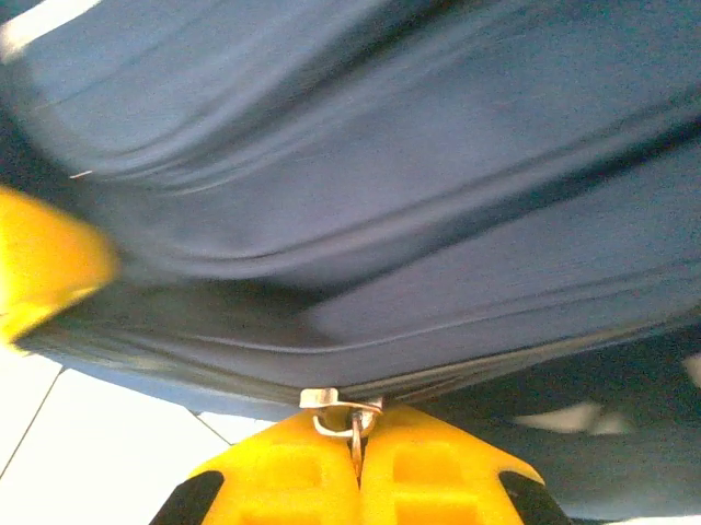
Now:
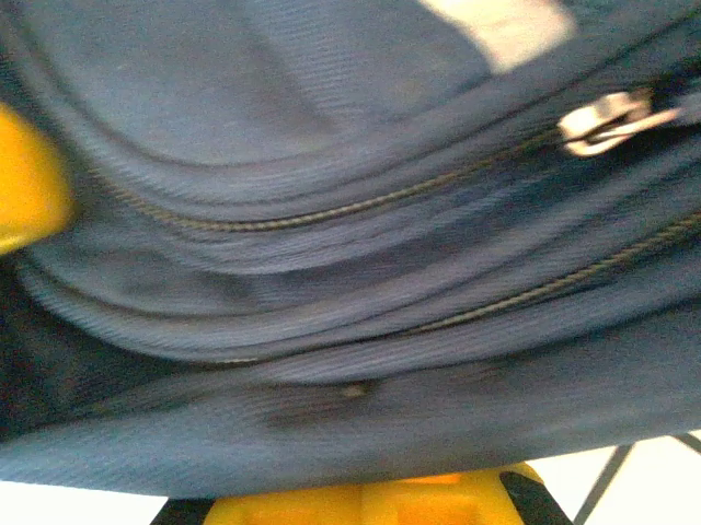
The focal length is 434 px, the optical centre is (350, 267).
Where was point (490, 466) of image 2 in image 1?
on the gripper
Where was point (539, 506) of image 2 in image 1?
on the gripper
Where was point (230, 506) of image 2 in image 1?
on the gripper
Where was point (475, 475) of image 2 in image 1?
on the gripper
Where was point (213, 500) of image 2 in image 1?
on the gripper
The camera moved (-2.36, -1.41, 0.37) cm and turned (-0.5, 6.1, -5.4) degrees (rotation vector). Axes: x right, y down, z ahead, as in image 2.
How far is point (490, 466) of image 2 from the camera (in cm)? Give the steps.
In image 1: it moves with the camera, so can't triangulate
Estimated depth ≈ 6.3 cm
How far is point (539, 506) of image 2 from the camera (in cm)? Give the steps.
In image 1: it moves with the camera, so can't triangulate
Estimated depth ≈ 5.5 cm
